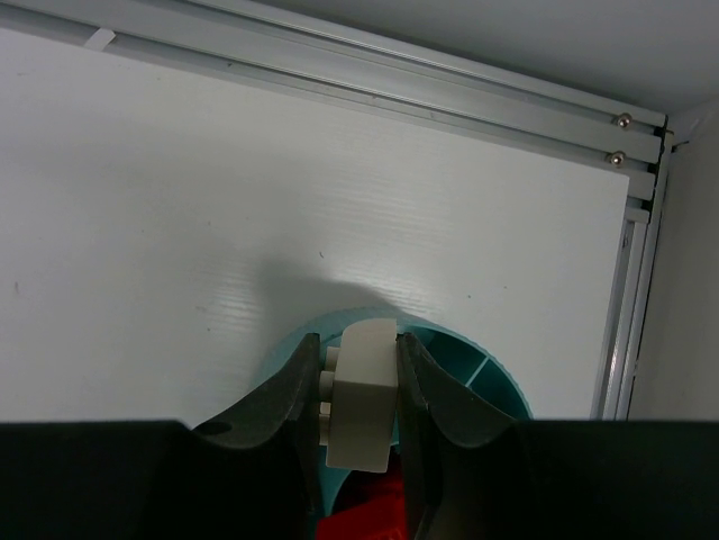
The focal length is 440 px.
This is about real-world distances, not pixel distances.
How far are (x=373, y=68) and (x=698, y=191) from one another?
267 millimetres

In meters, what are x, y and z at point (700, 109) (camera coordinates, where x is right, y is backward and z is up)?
(0.261, -0.342, 0.130)

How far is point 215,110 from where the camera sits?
268 millimetres

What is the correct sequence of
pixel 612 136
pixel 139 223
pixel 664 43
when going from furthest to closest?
1. pixel 612 136
2. pixel 664 43
3. pixel 139 223

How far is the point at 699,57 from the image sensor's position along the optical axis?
11.49 inches

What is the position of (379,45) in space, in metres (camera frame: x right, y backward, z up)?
(0.008, -0.301, 0.157)

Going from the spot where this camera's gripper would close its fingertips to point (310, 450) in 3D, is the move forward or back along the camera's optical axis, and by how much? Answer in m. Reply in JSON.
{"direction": "back", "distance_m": 0.060}

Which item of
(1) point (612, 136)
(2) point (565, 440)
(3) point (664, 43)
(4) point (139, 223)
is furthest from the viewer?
(1) point (612, 136)

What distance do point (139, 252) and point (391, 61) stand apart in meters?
0.21

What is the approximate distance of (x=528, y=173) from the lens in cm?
30.9

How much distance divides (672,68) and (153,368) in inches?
15.70

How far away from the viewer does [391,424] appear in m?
0.12

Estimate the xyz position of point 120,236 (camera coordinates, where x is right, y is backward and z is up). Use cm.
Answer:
(-14.6, -26.0, 2.3)

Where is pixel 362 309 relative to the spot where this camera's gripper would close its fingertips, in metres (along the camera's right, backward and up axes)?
(-0.001, -0.134, 0.000)

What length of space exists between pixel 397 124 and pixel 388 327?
0.603 ft

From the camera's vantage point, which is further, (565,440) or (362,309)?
(362,309)

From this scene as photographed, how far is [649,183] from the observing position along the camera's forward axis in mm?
347

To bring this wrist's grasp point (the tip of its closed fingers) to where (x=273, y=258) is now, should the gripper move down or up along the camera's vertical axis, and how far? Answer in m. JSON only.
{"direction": "up", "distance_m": 0.032}

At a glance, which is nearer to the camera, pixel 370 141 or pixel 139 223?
pixel 139 223

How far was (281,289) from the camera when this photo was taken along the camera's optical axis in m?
0.28

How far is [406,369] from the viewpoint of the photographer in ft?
0.35

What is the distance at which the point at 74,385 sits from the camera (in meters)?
0.26

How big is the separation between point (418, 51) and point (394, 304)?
0.579ft

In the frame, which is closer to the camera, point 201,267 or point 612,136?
point 201,267

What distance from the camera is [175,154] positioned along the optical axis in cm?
26.4

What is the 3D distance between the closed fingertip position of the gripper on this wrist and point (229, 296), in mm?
149

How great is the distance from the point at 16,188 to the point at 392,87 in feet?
0.78
